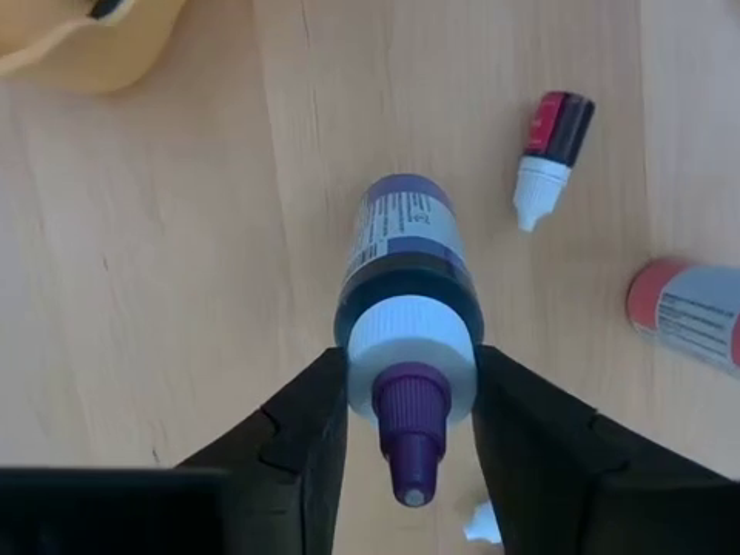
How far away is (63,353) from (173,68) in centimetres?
11.9

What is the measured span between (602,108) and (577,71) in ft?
0.055

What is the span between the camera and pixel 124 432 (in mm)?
195

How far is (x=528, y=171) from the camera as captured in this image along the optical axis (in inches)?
7.17

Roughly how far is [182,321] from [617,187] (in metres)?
0.176

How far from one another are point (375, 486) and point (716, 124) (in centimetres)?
19.3

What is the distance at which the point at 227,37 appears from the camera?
0.183 metres

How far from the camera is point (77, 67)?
135 millimetres

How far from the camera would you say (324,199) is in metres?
0.191

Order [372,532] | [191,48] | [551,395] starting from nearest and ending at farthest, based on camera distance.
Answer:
1. [551,395]
2. [191,48]
3. [372,532]

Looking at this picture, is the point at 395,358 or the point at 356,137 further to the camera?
the point at 356,137

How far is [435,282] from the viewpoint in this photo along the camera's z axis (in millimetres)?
107

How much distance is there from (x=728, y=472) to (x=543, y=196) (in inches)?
5.58

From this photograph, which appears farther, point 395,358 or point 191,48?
point 191,48

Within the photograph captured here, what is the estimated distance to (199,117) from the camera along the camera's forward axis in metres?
0.186

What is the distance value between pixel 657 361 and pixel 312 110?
0.168m

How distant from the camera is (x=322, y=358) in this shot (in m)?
0.098

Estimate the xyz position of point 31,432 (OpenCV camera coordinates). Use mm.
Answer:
(-136, 62, 193)

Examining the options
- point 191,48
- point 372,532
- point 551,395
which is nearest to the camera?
point 551,395

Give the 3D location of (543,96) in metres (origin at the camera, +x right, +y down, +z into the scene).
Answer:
(0.064, -0.068, 0.189)

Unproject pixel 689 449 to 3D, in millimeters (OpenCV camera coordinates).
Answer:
(131, 70, 207)

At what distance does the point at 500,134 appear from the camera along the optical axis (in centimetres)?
19.1
